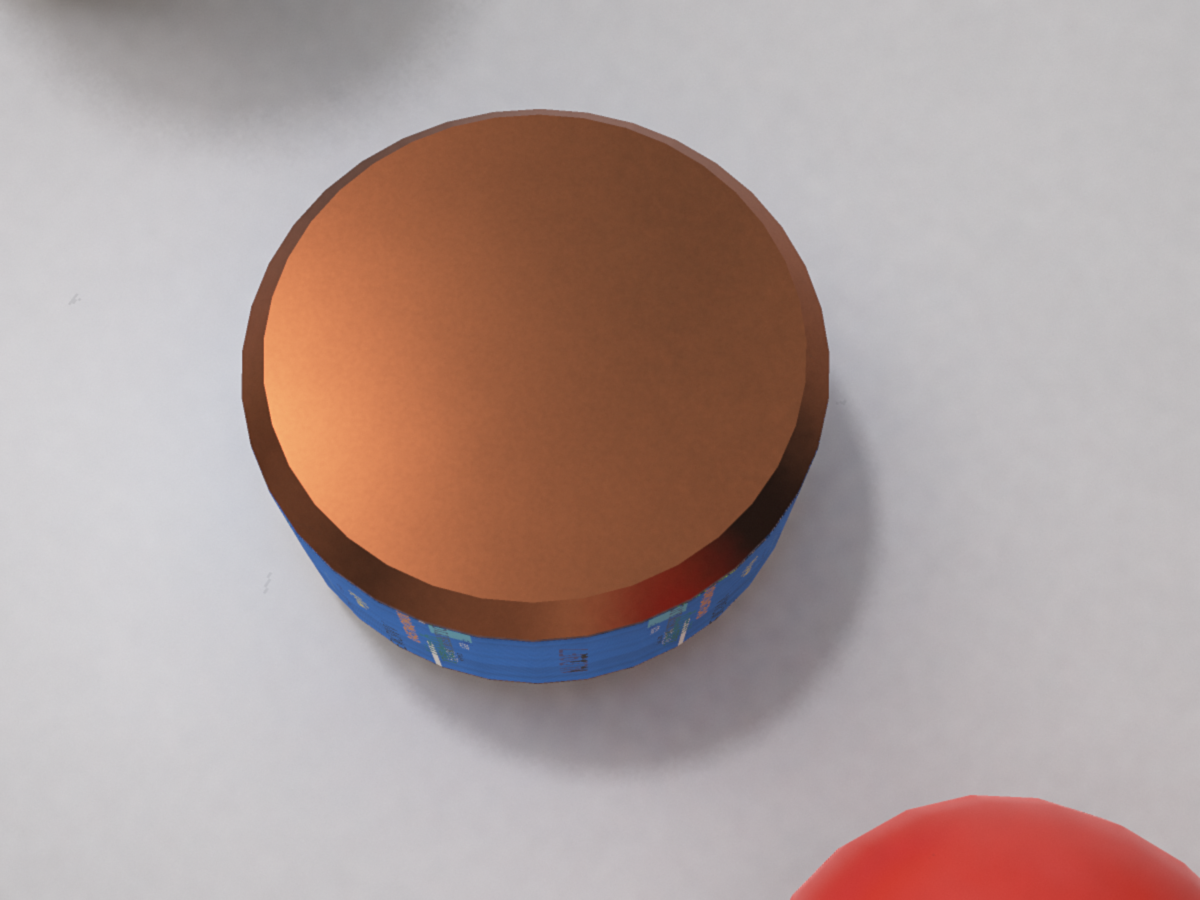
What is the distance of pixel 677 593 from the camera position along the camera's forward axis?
0.18 metres

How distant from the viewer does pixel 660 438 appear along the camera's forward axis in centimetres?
18.5

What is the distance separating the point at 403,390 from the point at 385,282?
0.02m

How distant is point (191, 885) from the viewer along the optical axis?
0.20 meters

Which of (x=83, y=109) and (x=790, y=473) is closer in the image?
(x=790, y=473)

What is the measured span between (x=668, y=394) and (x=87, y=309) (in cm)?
10.8

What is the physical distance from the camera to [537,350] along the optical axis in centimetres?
19.0

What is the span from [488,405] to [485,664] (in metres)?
0.04

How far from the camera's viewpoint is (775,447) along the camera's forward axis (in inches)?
7.28

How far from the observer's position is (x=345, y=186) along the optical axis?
0.20 m

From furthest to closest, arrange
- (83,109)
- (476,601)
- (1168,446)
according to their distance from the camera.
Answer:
(83,109) > (1168,446) > (476,601)

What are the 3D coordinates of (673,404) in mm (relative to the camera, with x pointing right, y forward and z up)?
(10, 187, 6)

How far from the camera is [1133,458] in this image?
22.3 centimetres

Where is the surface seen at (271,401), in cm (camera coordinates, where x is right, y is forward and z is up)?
(-4.6, 18.6, 0.7)

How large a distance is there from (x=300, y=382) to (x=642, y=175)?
59 mm

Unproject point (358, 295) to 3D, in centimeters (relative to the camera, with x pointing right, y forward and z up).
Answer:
(-3.5, 19.3, 2.2)

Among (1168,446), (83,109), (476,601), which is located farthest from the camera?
(83,109)

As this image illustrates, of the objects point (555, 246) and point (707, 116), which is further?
point (707, 116)

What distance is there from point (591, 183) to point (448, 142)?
23 mm

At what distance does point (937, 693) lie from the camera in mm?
208

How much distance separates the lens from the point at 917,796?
0.20 metres

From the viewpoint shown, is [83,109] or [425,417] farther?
[83,109]

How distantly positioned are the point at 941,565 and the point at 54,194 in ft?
0.55
